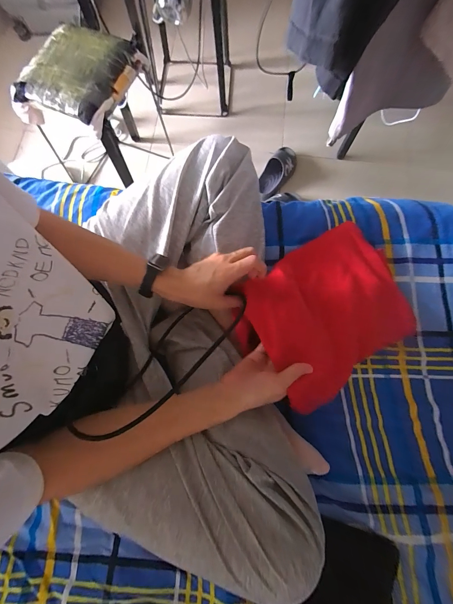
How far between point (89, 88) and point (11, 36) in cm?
124.8

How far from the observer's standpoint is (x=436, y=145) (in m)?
1.156

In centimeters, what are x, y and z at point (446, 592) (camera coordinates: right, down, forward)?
(31.6, 41.8, 38.8)

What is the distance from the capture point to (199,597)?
395 mm

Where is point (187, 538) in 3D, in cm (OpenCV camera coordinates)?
(-4.4, 26.7, 30.4)

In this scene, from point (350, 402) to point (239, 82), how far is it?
1526 millimetres

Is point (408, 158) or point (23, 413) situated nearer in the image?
point (23, 413)

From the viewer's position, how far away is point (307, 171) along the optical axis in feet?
4.016

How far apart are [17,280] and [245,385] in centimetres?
28.3

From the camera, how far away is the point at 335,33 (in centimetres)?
24.1

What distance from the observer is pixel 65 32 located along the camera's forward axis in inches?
30.03

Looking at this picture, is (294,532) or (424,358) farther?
(424,358)

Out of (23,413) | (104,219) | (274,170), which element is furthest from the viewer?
(274,170)

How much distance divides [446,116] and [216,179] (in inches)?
52.22

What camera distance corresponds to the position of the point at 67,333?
12.37 inches

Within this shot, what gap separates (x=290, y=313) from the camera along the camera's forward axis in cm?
41.0

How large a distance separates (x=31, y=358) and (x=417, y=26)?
0.579 meters

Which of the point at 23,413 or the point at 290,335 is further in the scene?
the point at 290,335

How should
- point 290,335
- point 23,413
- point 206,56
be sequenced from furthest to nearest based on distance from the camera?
point 206,56
point 290,335
point 23,413

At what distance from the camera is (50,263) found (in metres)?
0.273

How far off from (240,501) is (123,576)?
0.816 ft

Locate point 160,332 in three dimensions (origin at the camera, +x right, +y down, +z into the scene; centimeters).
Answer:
(-11.2, 5.1, 45.4)

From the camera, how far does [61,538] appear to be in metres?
0.404
